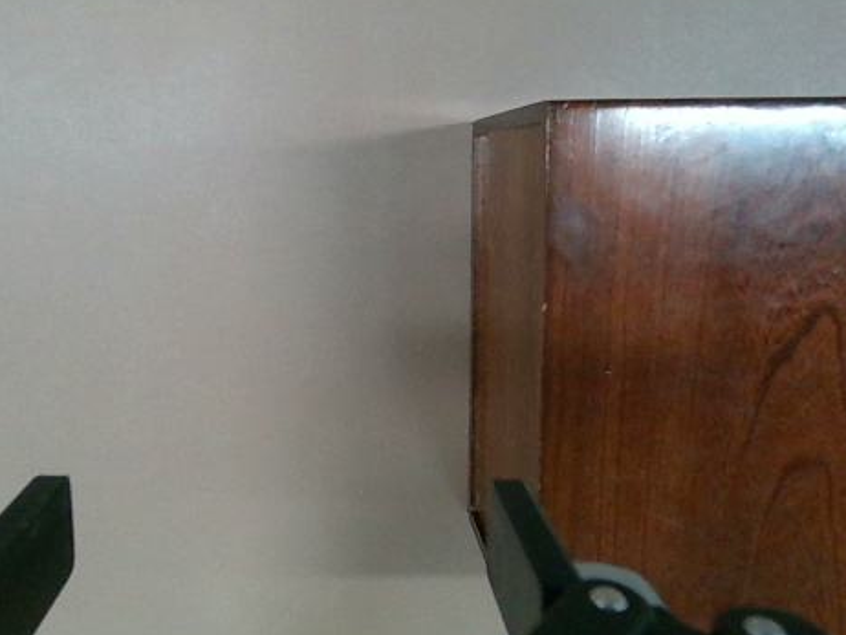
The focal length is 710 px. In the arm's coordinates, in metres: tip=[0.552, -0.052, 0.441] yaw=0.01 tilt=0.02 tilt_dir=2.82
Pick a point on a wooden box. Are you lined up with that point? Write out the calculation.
Wooden box: at (691, 260)
Spot straight below the gripper: (323, 279)
Gap right in the picture ≈ 0.209 m
Gap up in the picture ≈ 0.033 m
Picture right, in the arm's axes = (cos(yaw), sin(yaw)) = (cos(0.01), sin(0.01)) = (1.000, 0.010)
Picture up, in the arm's axes = (-sin(yaw), cos(yaw)) = (-0.010, 1.000)
Move = gap right × picture right + gap up × picture up = 0.209 × (1.000, 0.010) + 0.033 × (-0.010, 1.000) = (0.209, 0.035) m
New position = tip + move = (0.552, -0.052) + (0.209, 0.035) = (0.761, -0.017) m
Length of the move = √(0.209² + 0.035²) = 0.212 m
Lined up (within 0.02 m)? 0.212 ≥ 0.02, so no
